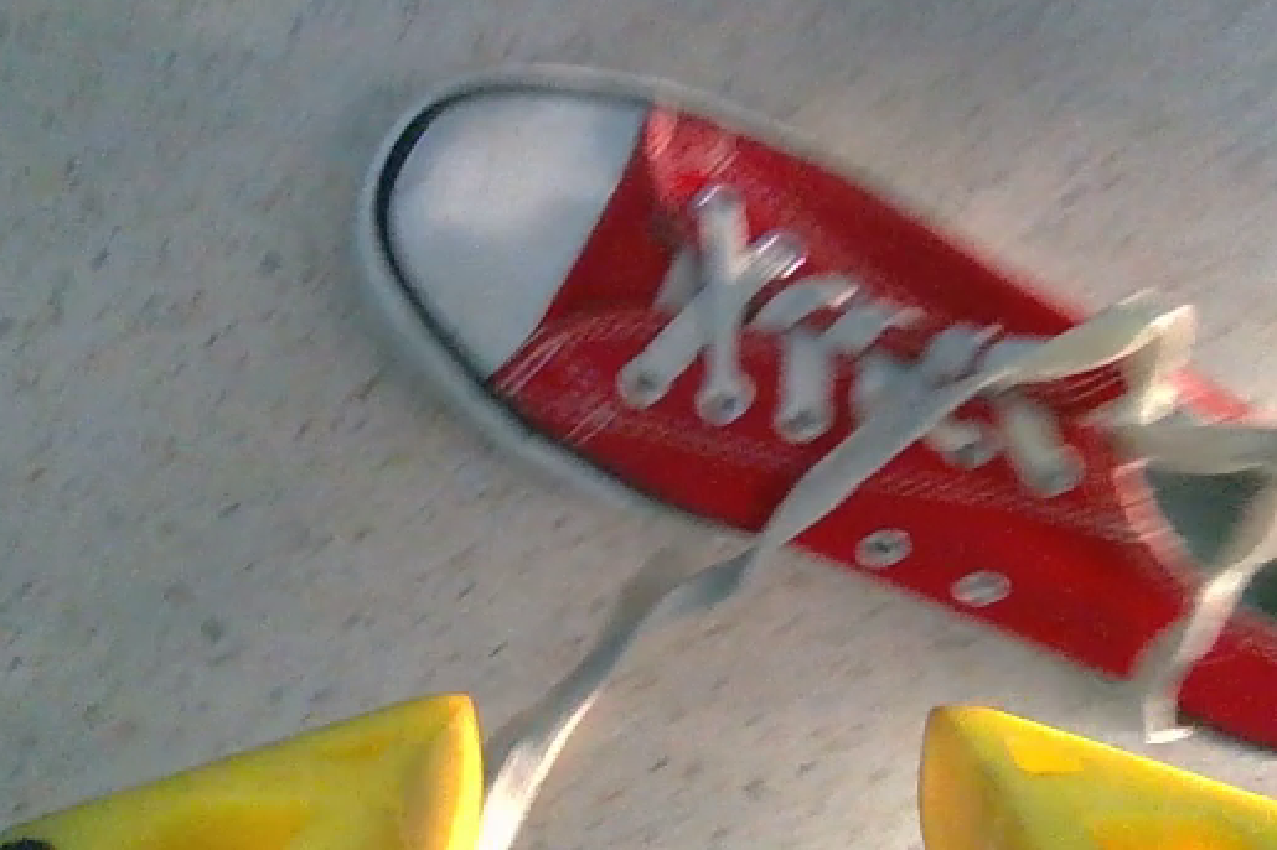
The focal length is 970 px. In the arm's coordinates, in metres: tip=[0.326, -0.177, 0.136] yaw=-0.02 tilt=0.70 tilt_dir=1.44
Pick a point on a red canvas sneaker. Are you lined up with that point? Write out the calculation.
Red canvas sneaker: at (673, 306)
Spot straight below the gripper: (647, 679)
Gap right in the picture: about 0.003 m
Gap up in the picture: about 0.074 m
Picture right, in the arm's axes = (cos(yaw), sin(yaw)) = (cos(-0.02), sin(-0.02)) = (1.000, -0.020)
Picture up, in the arm's axes = (-sin(yaw), cos(yaw)) = (0.020, 1.000)
Move = gap right * picture right + gap up * picture up = 0.003 * (1.000, -0.020) + 0.074 * (0.020, 1.000) = (0.004, 0.074) m
Goal = tip + move = (0.326, -0.177) + (0.004, 0.074) = (0.330, -0.103) m
Length of the move = sqrt(0.004^2 + 0.074^2) = 0.074 m
Lined up (within 0.02 m)? 0.074 >= 0.02, so no
